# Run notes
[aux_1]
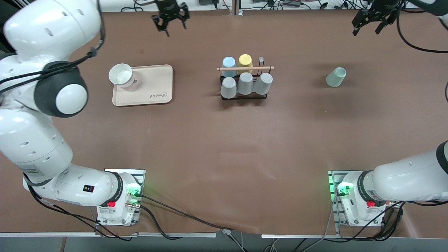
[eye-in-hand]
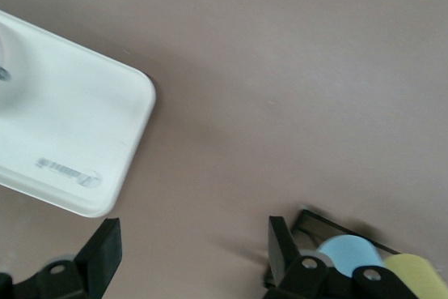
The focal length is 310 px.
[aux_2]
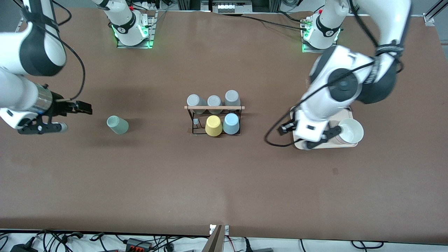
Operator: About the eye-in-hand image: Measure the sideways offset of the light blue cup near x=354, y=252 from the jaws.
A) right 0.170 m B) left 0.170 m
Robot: A
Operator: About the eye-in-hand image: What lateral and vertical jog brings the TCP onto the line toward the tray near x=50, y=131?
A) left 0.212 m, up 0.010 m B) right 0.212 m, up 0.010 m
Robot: A
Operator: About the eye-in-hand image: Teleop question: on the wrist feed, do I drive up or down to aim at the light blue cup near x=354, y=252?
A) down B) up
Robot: A
